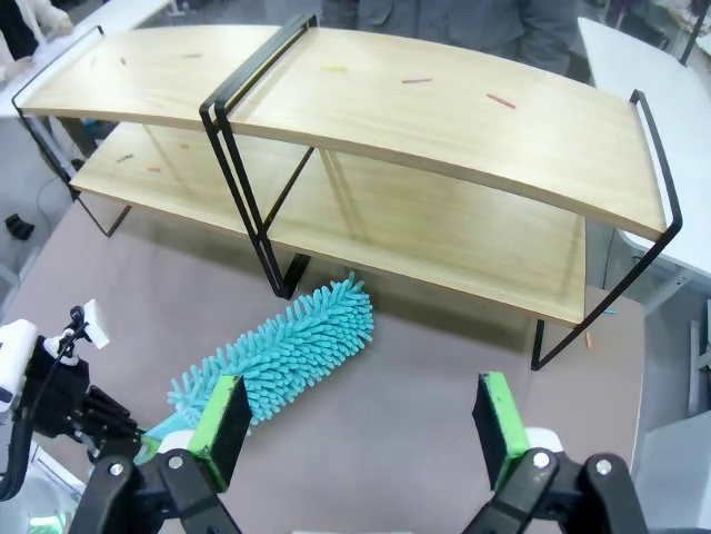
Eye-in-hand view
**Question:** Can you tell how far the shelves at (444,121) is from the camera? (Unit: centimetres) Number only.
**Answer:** 32.3

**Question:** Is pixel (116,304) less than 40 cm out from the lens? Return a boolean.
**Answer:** false

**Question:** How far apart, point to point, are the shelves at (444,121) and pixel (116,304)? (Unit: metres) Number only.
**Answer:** 0.615

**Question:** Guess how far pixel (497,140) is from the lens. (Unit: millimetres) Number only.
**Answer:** 311

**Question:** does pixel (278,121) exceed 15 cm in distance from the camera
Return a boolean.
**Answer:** true

